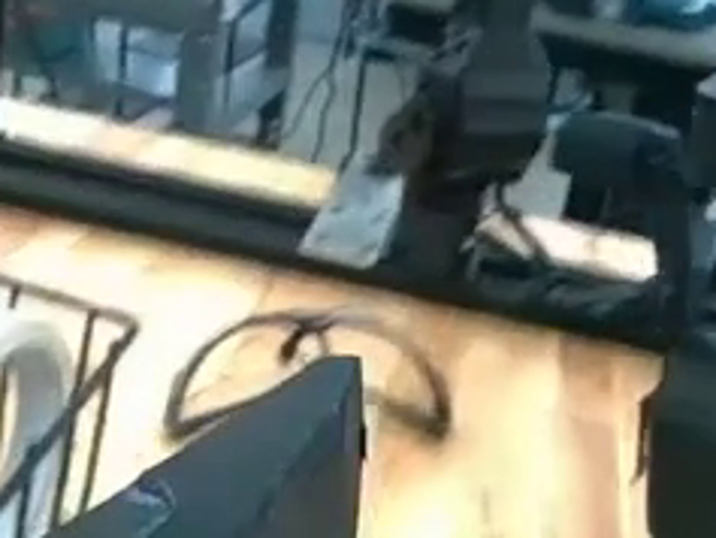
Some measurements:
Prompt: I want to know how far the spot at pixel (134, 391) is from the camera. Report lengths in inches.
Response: 20.8

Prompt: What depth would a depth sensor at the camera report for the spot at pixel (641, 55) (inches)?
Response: 43.1

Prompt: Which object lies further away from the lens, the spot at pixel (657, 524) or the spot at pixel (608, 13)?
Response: spot at pixel (608, 13)

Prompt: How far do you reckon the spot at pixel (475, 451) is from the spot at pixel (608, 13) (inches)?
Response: 31.0

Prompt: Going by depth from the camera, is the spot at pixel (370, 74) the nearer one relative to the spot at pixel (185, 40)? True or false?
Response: True.

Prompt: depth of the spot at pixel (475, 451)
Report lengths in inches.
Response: 20.5

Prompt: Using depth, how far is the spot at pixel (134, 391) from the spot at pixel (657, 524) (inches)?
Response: 11.0

